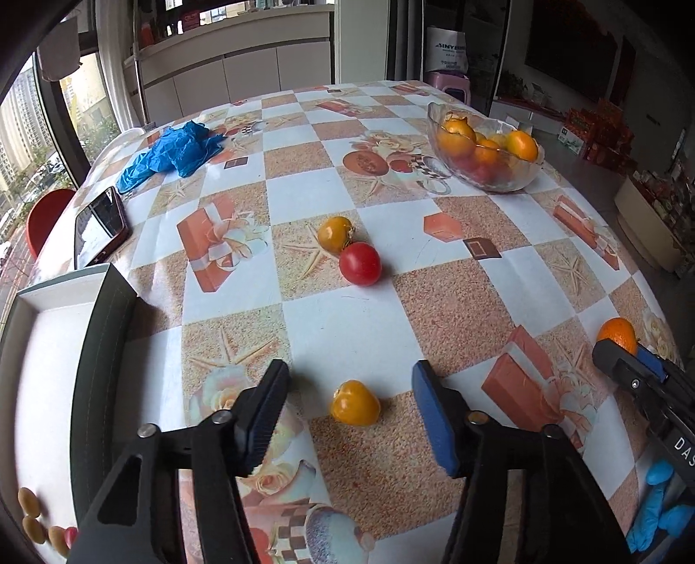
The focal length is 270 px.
What depth would a depth sensor at the camera report for the spot at pixel column 425, row 203?
(A) 43.0 cm
(B) 19.8 cm
Answer: B
Tell me how far into the scene the spot at pixel column 273, row 94 sits, measured from the camera.
(A) 18.2 cm
(B) 40.7 cm
(C) 27.2 cm
Answer: B
Estimate the camera's range to the spot at pixel column 422, row 309.
(A) 10.1 cm
(B) 14.5 cm
Answer: B
Which sits in front relative to the camera, the spot at pixel column 515, row 250 or the spot at pixel column 180, row 100?
(A) the spot at pixel column 515, row 250
(B) the spot at pixel column 180, row 100
Answer: A
